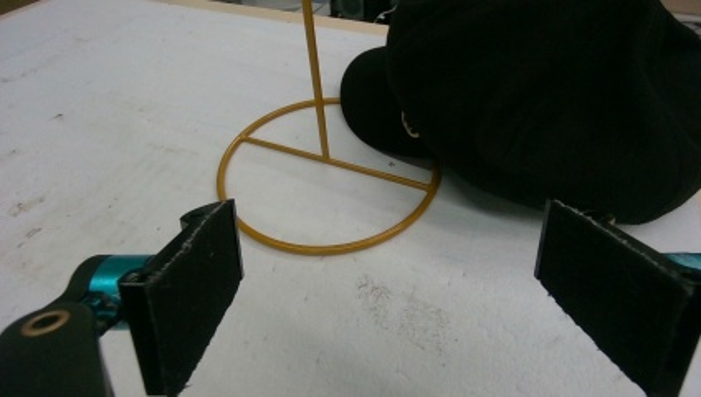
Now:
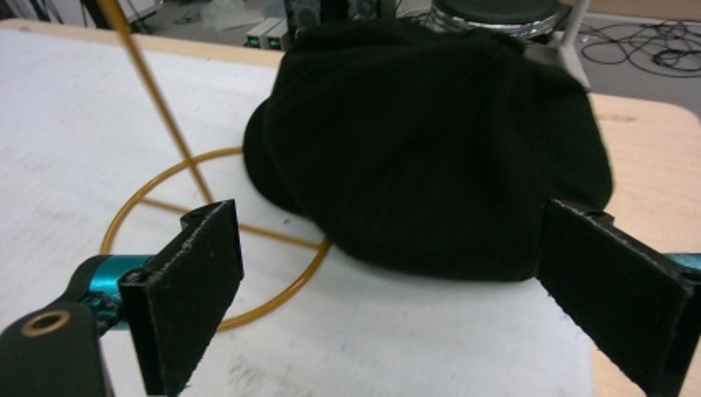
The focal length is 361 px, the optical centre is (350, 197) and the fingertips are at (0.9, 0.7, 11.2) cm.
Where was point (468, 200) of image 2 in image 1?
[601, 136]
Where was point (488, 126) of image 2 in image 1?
[624, 66]
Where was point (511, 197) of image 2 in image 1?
[647, 133]
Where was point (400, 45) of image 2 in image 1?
out of view
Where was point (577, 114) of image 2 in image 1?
[699, 68]
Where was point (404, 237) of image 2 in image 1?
[534, 169]
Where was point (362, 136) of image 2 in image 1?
[496, 71]
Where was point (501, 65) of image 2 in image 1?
[643, 4]
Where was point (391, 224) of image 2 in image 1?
[521, 156]
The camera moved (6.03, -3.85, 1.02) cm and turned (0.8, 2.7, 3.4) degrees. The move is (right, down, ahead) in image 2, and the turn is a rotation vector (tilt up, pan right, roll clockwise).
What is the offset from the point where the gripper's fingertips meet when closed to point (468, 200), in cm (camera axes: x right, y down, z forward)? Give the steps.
In image 1: (601, 136)
Lens distortion: small
Without the rotation = (601, 136) rotated by (-0.8, -2.7, -3.4) degrees = (572, 129)
Shift in x = 572 - 468 = 104 px
Pixels from centre = 572 - 350 = 222 px
Depth = (focal length × move right - pixels from centre × move ahead) / shift = (361 × 6.03 - 222 × 1.02) / 104 = (2176.83 - 226.44) / 104 = 1950.39 / 104 = 18.8 cm
Right of the camera = (x - centre x) × depth / focal length = (468 - 350) × 18.8 / 361 = 6.1 cm
Down from the camera = (y - centre y) × depth / focal length = (200 - 197) × 18.8 / 361 = 0.2 cm
Offset = (right, down, depth) - fingertips = (6.1, 0.2, 18.8) - (0.9, 0.7, 11.2) = (5.2, -0.5, 7.6) cm
Between the fingers? no
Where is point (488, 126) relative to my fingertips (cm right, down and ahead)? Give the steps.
In image 1: (624, 66)
Lens distortion: small
Without the rotation = (624, 66) rotated by (-0.8, -2.7, -3.4) degrees = (589, 61)
Shift in x = 589 - 488 = 101 px
Pixels from centre = 589 - 350 = 239 px
Depth = (focal length × move right - pixels from centre × move ahead) / shift = (361 × 6.03 - 239 × 1.02) / 101 = (2176.83 - 243.78) / 101 = 1933.05 / 101 = 19.1 cm
Right of the camera = (x - centre x) × depth / focal length = (488 - 350) × 19.1 / 361 = 7.3 cm
Down from the camera = (y - centre y) × depth / focal length = (126 - 197) × 19.1 / 361 = -3.8 cm
Offset = (right, down, depth) - fingertips = (7.3, -3.8, 19.1) - (0.9, 0.7, 11.2) = (6.4, -4.5, 7.9) cm
Between the fingers? no
